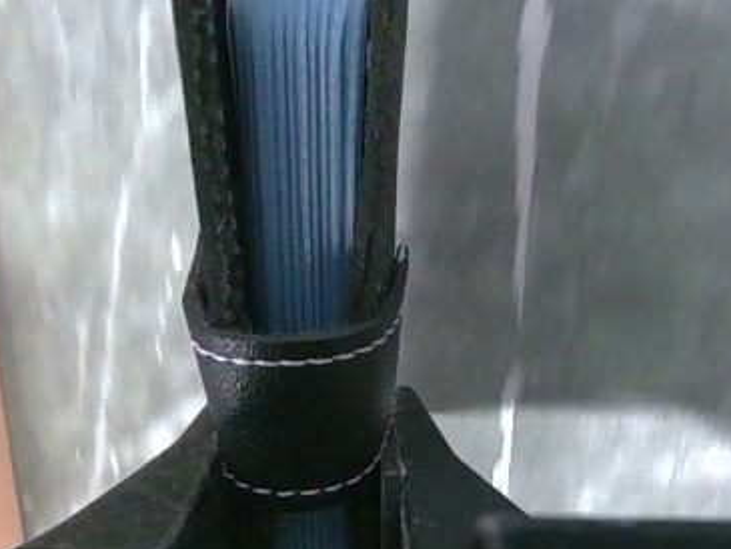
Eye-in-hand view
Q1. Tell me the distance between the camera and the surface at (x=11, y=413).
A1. Approximately 30.6cm.

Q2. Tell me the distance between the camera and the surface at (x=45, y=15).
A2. Approximately 24.2cm.

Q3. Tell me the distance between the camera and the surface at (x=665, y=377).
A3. Approximately 15.3cm.

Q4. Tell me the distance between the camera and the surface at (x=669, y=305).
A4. Approximately 14.9cm.

